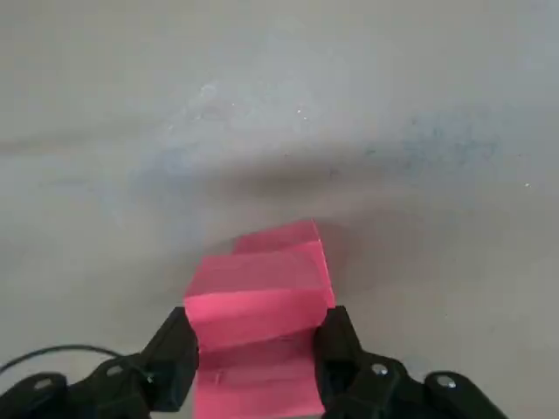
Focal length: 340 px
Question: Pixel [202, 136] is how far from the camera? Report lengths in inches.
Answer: ~10.1 in.

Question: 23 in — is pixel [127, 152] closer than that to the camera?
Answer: Yes.

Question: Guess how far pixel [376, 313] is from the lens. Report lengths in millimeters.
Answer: ~287 mm.

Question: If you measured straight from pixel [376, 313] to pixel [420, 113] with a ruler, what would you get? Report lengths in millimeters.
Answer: ~166 mm.

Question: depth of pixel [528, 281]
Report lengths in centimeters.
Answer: ~28.3 cm.

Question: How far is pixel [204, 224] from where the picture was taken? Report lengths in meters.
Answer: ~0.270 m.

